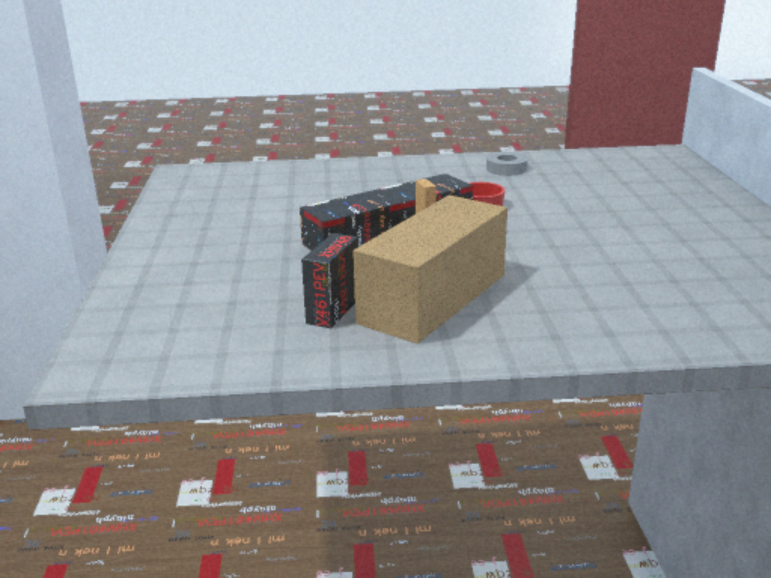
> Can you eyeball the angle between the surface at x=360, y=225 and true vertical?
0°
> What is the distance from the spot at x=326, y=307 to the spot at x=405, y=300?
90mm
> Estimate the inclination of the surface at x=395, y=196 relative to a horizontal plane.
2°
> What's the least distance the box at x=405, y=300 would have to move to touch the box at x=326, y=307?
20mm
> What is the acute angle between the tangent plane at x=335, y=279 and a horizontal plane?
90°
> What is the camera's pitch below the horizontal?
27°
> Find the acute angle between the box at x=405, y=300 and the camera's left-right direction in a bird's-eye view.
56°
